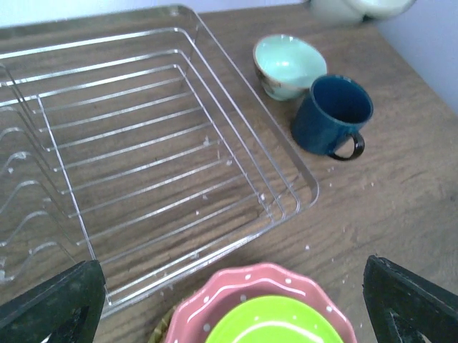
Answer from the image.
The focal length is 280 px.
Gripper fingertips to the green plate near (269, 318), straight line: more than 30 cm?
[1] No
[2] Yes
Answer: [1] No
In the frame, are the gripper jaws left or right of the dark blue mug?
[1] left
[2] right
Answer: [1] left
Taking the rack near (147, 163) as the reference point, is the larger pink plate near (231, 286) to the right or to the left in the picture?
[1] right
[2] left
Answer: [1] right
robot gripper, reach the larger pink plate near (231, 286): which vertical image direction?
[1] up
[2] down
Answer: [2] down
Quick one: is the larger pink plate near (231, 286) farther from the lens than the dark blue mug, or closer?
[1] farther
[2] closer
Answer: [2] closer
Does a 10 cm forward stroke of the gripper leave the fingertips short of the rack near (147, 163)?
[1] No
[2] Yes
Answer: [2] Yes
